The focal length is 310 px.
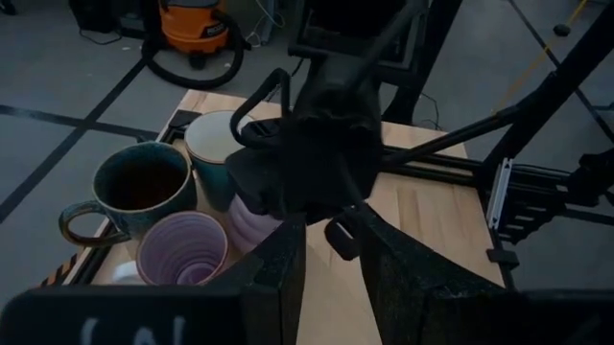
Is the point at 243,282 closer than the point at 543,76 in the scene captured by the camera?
Yes

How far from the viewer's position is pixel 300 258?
0.08 meters

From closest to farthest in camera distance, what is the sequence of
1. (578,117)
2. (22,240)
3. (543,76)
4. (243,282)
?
1. (243,282)
2. (22,240)
3. (578,117)
4. (543,76)

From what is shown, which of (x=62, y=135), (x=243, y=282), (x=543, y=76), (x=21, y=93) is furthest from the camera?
(x=543, y=76)

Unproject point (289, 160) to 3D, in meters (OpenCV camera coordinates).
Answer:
(-0.011, -0.009, 0.176)

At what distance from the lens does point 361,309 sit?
1.266 ft

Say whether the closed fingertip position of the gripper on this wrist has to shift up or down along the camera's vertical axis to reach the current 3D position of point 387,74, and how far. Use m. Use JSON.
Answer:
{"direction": "up", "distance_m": 0.083}

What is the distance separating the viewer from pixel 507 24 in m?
3.61

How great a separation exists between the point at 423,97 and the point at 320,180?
8.272 feet

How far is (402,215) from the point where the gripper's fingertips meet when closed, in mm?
586

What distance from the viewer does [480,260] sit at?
612 millimetres

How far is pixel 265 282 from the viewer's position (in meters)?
0.06

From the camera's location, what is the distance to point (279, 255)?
73mm

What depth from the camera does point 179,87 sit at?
2.20 meters

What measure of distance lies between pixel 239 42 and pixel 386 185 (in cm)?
209.5

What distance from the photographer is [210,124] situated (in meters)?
0.39

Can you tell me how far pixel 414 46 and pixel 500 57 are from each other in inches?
140.72

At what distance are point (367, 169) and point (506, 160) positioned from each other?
622 millimetres

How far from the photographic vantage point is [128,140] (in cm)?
182.1

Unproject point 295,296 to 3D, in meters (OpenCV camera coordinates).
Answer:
(-0.003, 0.030, 0.078)

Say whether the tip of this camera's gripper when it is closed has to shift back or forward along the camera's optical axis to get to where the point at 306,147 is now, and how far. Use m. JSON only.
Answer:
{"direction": "forward", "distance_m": 0.060}

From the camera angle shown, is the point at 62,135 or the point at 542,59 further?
the point at 542,59

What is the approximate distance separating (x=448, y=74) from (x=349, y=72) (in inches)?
116.31

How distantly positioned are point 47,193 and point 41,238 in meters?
0.26

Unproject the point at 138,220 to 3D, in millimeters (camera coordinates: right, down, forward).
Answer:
(-175, 47, 318)

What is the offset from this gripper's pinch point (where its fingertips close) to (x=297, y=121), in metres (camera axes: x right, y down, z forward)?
(-0.016, -0.047, 0.053)

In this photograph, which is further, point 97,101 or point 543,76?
point 543,76
